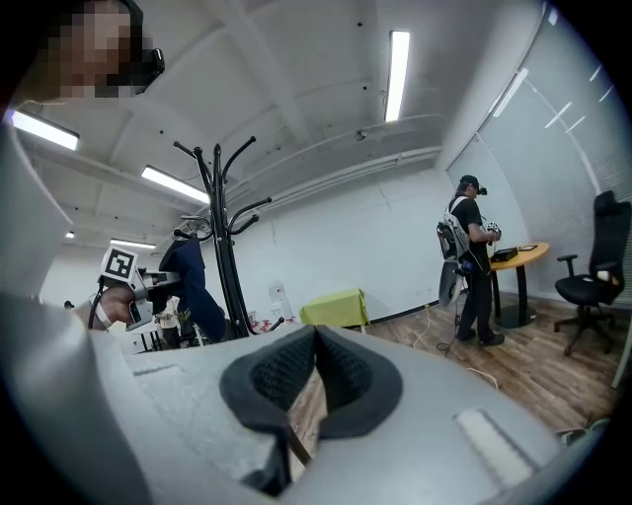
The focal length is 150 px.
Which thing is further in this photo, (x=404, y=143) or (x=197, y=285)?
(x=404, y=143)

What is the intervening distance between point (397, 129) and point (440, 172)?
50.37 inches

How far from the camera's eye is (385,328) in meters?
2.183

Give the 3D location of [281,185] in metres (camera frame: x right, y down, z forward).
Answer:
(-0.777, -1.402, 3.023)

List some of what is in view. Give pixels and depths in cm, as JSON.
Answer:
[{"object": "coat rack", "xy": [225, 247], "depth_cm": 40.9}]

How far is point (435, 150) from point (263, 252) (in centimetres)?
422.5

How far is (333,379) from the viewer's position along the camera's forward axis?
8.2 centimetres

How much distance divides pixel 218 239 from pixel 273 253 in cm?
287.6

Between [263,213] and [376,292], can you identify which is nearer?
[376,292]

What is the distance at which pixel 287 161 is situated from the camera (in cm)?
272.8

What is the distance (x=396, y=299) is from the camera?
2498 mm

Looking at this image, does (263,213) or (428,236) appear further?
(263,213)

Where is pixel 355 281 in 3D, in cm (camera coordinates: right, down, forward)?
(71.5, 58.3, 271.0)

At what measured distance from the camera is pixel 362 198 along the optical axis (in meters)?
2.838

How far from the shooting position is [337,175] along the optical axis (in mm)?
2532

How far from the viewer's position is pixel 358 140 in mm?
1871

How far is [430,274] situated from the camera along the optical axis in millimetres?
2374

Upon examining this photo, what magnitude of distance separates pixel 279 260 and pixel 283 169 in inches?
77.98
